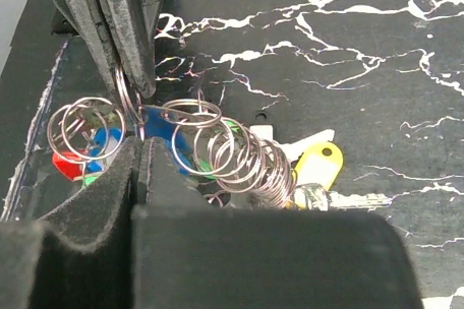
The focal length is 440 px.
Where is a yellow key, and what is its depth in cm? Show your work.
Location: (320, 165)
Edge pixels: (302, 157), (337, 175)
Size in pixels = sqrt((337 - 302)^2 + (175 - 157)^2) = 39 px
Real size ≈ 2.2 cm
Distance from the camera = focal length * real size / size in pixels = 440 * 2.2 / 39 = 24.8 cm
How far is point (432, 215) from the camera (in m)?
0.230
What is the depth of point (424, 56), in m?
0.280
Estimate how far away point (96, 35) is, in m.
0.141
